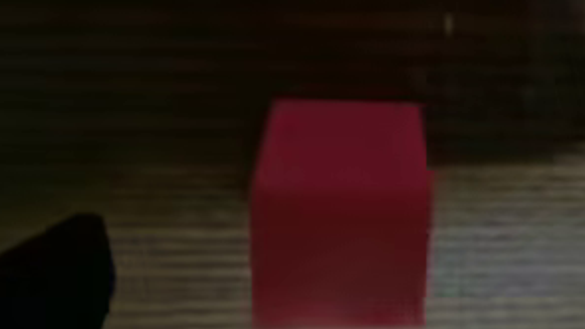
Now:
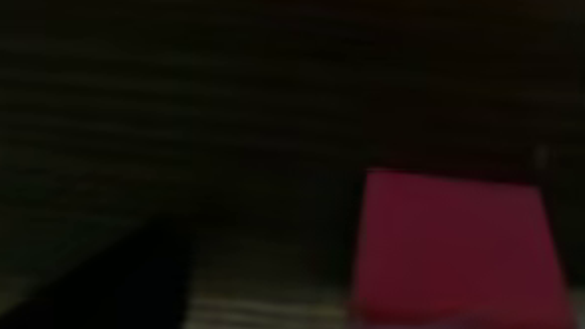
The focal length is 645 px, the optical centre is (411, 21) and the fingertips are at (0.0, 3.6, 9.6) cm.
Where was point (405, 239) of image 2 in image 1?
[300, 141]
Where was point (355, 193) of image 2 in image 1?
[262, 118]
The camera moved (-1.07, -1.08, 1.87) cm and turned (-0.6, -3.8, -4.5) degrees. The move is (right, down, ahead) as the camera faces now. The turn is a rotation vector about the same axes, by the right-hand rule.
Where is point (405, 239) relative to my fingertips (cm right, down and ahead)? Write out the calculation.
In image 1: (300, 141)
Lens distortion: small
With the camera's turn undone = (300, 141) rotated by (0.6, 3.8, 4.5) degrees = (335, 126)
Disparity in y = 126 − 239 = -113 px
Pixels from centre = 126 − 21 = 105 px
Depth = (focal length × move down − pixels from centre × move ahead) / disparity = (645 × (-1.08) − 105 × 1.87) / (-113) = (-696.6 − 196.35) / (-113) = -892.95 / (-113) = 7.9 cm
Right of the camera = (x − centre x) × depth / focal length = (405 − 411) × 7.9 / 645 = -0.1 cm
Down from the camera = (y − centre y) × depth / focal length = (239 − 21) × 7.9 / 645 = 2.7 cm
Offset = (right, down, depth) − fingertips = (-0.1, 2.7, 7.9) − (0.0, 3.6, 9.6) = (-0.1, -0.9, -1.7) cm
Would closing now pinch that exact spot? maybe
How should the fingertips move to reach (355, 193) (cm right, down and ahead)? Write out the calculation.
In image 1: (262, 118)
Lens distortion: small
With the camera's turn undone = (262, 118) rotated by (0.6, 3.8, 4.5) degrees = (300, 100)
Disparity in y = 100 − 193 = -93 px
Pixels from centre = 100 − 21 = 79 px
Depth = (focal length × move down − pixels from centre × move ahead) / disparity = (645 × (-1.08) − 79 × 1.87) / (-93) = (-696.6 − 147.73) / (-93) = -844.33 / (-93) = 9.1 cm
Right of the camera = (x − centre x) × depth / focal length = (355 − 411) × 9.1 / 645 = -0.8 cm
Down from the camera = (y − centre y) × depth / focal length = (193 − 21) × 9.1 / 645 = 2.4 cm
Offset = (right, down, depth) − fingertips = (-0.8, 2.4, 9.1) − (0.0, 3.6, 9.6) = (-0.8, -1.2, -0.5) cm
Would closing now pinch that exact spot? maybe
